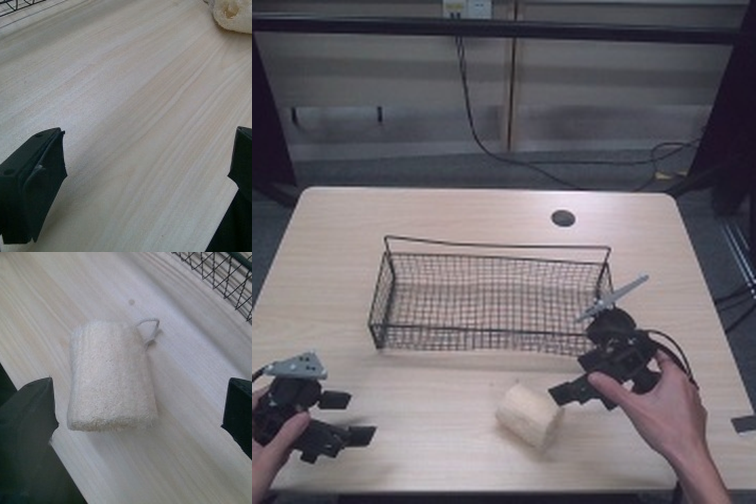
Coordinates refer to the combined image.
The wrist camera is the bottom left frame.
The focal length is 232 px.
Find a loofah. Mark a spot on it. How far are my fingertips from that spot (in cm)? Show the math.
Where the fingertips would meet: pixel (137, 389), depth ≈ 11.2 cm
Loofah: pixel (110, 376), depth ≈ 15.3 cm
Forward = object depth - fingertip depth = 15.3 - 11.2 = 4.1 cm
Right of the fingertips ≈ -1.4 cm
Down from the fingertips ≈ -0.6 cm
Distance = √(forward² + right² + down²) = √(4.1² + (-1.4)² + (-0.6)²) = 4.4 cm
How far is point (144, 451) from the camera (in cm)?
19.8
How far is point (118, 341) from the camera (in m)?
0.162
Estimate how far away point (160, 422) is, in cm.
19.7
